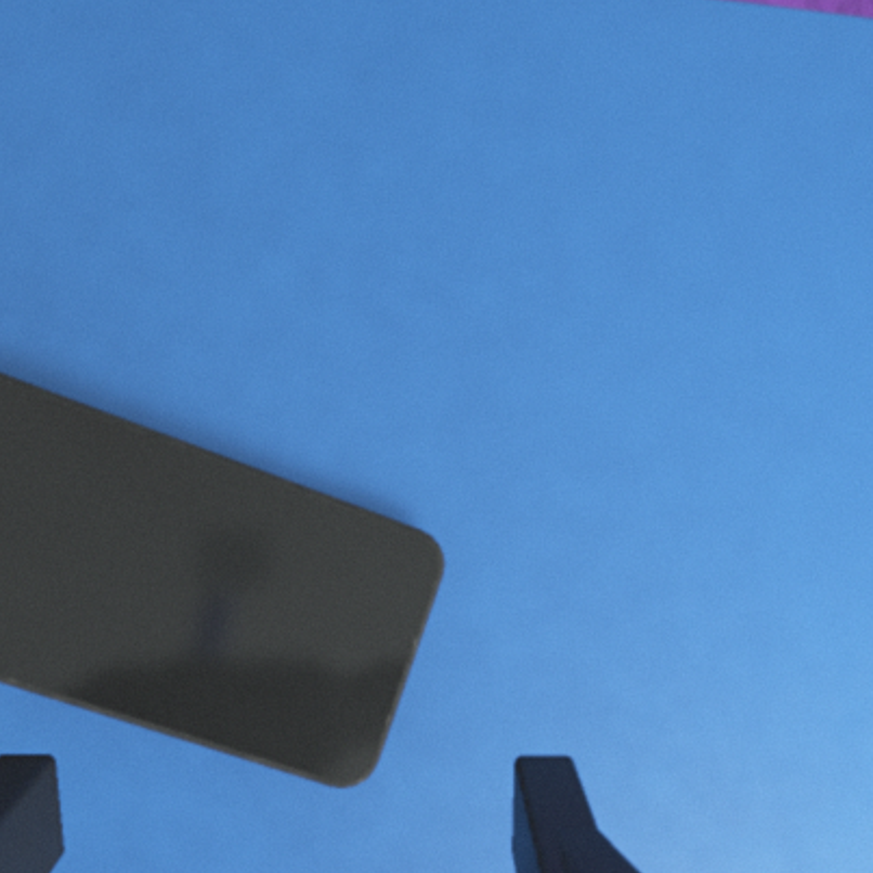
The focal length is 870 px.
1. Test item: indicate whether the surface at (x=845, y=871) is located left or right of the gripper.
Right
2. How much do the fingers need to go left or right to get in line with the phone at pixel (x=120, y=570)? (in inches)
1.9 in left
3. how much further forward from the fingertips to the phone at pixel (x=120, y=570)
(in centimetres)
About 6.2 cm
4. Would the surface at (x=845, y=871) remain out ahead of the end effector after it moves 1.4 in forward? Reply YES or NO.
YES
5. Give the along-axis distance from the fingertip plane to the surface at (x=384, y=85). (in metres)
About 0.117 m
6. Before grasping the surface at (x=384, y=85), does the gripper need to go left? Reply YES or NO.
NO
